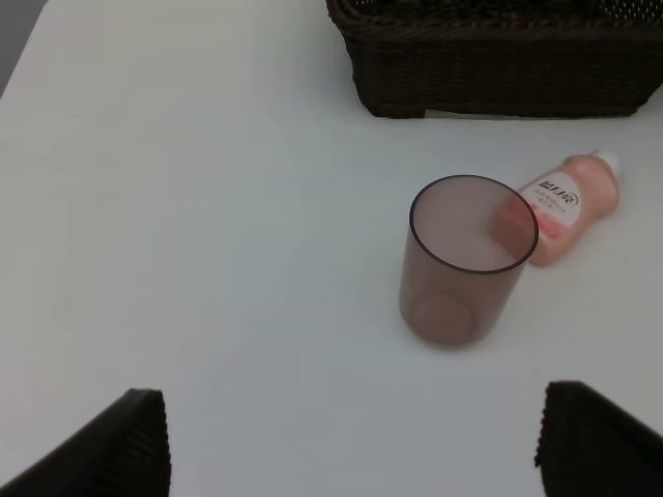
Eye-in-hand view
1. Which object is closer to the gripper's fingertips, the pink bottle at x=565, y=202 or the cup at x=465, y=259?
The cup.
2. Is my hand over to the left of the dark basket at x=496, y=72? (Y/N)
Y.
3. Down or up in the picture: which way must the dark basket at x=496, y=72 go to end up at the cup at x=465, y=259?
Down.
